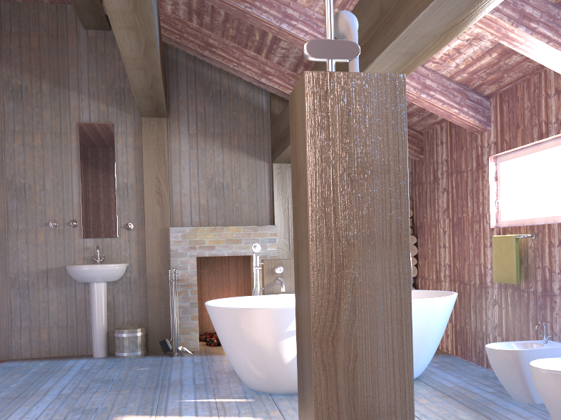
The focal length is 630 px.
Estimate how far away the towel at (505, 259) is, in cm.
474.5
